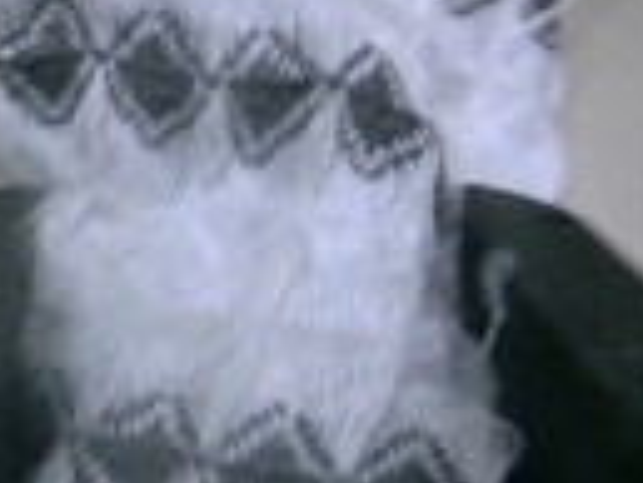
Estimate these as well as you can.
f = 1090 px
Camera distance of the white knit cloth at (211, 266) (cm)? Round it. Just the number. 9
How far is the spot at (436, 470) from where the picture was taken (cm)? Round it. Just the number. 9
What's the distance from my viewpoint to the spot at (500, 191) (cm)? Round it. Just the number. 10
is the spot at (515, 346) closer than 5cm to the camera No.
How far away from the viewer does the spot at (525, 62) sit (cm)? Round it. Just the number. 12
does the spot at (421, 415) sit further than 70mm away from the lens Yes.
